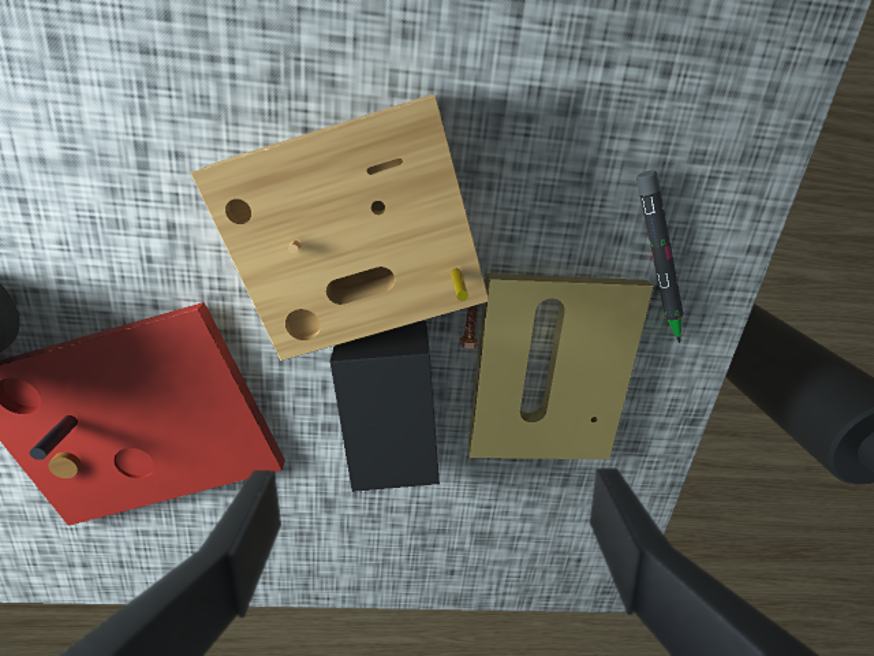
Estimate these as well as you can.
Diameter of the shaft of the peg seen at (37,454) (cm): 1
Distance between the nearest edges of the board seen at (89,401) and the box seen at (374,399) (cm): 6
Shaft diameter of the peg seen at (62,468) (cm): 2
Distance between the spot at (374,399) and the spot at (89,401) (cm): 23
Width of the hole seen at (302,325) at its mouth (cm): 2
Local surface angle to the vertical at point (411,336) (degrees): 0
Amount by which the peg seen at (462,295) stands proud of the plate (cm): 4
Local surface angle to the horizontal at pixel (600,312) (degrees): 0
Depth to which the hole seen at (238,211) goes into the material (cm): 1
